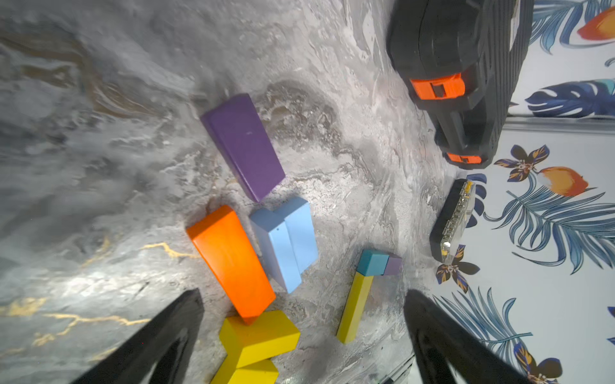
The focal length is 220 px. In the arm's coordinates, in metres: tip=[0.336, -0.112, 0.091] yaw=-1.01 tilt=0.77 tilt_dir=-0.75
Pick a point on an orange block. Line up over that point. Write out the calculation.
Orange block: at (218, 236)
Where the gripper would land: (234, 243)
Offset right in the image ≈ -0.009 m
Offset up in the image ≈ 0.008 m
Image right, in the arm's axes = (cos(yaw), sin(yaw)) = (cos(-1.01), sin(-1.01)) = (0.532, -0.847)
Image up, in the arm's axes = (-sin(yaw), cos(yaw)) = (0.847, 0.532)
Move = offset right · image right + offset up · image up = -0.009 · (0.532, -0.847) + 0.008 · (0.847, 0.532) = (0.002, 0.012) m
Target = tip + move = (0.336, -0.112) + (0.002, 0.012) = (0.338, -0.100) m
Distance to move = √(0.002² + 0.012²) = 0.012 m
Lined up before moving (within 0.02 m)? 0.012 < 0.02, so yes
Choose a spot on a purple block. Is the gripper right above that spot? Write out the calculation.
Purple block: at (233, 124)
Where the gripper would land: (234, 243)
Offset right in the image ≈ 0.006 m
Offset up in the image ≈ 0.070 m
Image right, in the arm's axes = (cos(yaw), sin(yaw)) = (cos(-1.01), sin(-1.01)) = (0.532, -0.847)
Image up, in the arm's axes = (-sin(yaw), cos(yaw)) = (0.847, 0.532)
Move = offset right · image right + offset up · image up = 0.006 · (0.532, -0.847) + 0.070 · (0.847, 0.532) = (0.062, 0.032) m
Target = tip + move = (0.336, -0.112) + (0.062, 0.032) = (0.398, -0.080) m
Distance to move = √(0.062² + 0.032²) = 0.070 m
Lined up (within 0.02 m)? 0.070 ≥ 0.02, so no
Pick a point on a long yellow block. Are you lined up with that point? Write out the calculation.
Long yellow block: at (362, 283)
Where the gripper would land: (234, 243)
Offset right in the image ≈ 0.170 m
Offset up in the image ≈ -0.128 m
Image right, in the arm's axes = (cos(yaw), sin(yaw)) = (cos(-1.01), sin(-1.01)) = (0.532, -0.847)
Image up, in the arm's axes = (-sin(yaw), cos(yaw)) = (0.847, 0.532)
Move = offset right · image right + offset up · image up = 0.170 · (0.532, -0.847) + (-0.128) · (0.847, 0.532) = (-0.018, -0.212) m
Target = tip + move = (0.336, -0.112) + (-0.018, -0.212) = (0.318, -0.324) m
Distance to move = √((-0.018)² + (-0.212)²) = 0.213 m
Lined up (within 0.02 m)? 0.213 ≥ 0.02, so no
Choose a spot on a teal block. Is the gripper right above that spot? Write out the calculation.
Teal block: at (372, 263)
Where the gripper would land: (234, 243)
Offset right in the image ≈ 0.189 m
Offset up in the image ≈ -0.107 m
Image right, in the arm's axes = (cos(yaw), sin(yaw)) = (cos(-1.01), sin(-1.01)) = (0.532, -0.847)
Image up, in the arm's axes = (-sin(yaw), cos(yaw)) = (0.847, 0.532)
Move = offset right · image right + offset up · image up = 0.189 · (0.532, -0.847) + (-0.107) · (0.847, 0.532) = (0.010, -0.217) m
Target = tip + move = (0.336, -0.112) + (0.010, -0.217) = (0.346, -0.329) m
Distance to move = √(0.010² + (-0.217)²) = 0.217 m
Lined up (within 0.02 m)? 0.217 ≥ 0.02, so no
